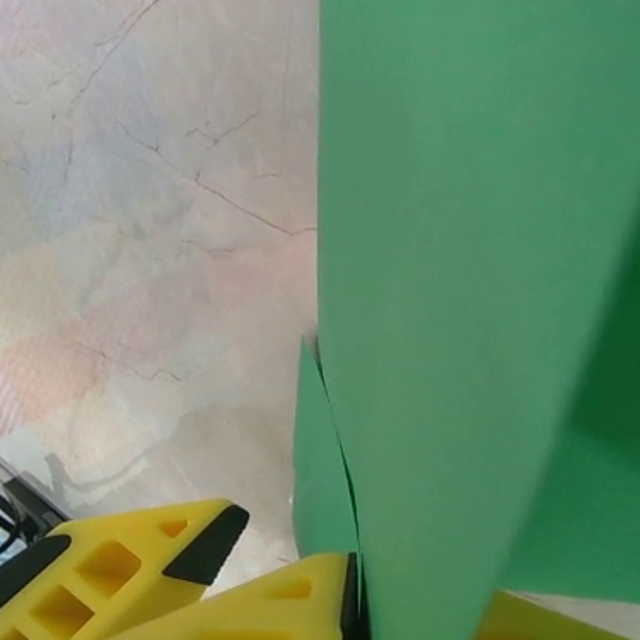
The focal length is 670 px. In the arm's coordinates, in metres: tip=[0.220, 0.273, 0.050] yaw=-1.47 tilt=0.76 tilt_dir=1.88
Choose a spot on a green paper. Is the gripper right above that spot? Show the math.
Green paper: at (316, 432)
Where the gripper would land: (516, 436)
Offset right in the image: about -0.043 m
Offset up in the image: about -0.021 m
Image right, in the arm's axes = (cos(yaw), sin(yaw)) = (cos(-1.47), sin(-1.47)) = (0.101, -0.995)
Image up, in the arm's axes = (-sin(yaw), cos(yaw)) = (0.995, 0.101)
Move = offset right * image right + offset up * image up = -0.043 * (0.101, -0.995) + (-0.021) * (0.995, 0.101) = (-0.025, 0.041) m
New position = tip + move = (0.220, 0.273) + (-0.025, 0.041) = (0.195, 0.314) m
Length of the move = sqrt((-0.025)^2 + 0.041^2) = 0.048 m
Lined up (within 0.02 m)? 0.048 >= 0.02, so no
